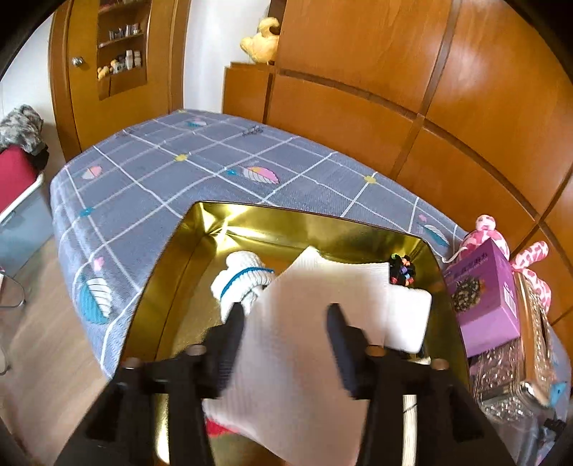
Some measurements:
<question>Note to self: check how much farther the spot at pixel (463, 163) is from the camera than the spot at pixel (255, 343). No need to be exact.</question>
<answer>Estimated 8 inches.</answer>
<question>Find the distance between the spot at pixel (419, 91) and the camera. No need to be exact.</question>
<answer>12 inches, roughly.</answer>
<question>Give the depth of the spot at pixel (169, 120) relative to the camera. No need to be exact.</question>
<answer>Somewhere near 20 inches.</answer>
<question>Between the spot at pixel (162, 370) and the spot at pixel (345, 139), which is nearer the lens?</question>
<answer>The spot at pixel (162, 370), I think.</answer>
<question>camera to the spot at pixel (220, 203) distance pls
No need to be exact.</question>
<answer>It's 9 inches away.</answer>
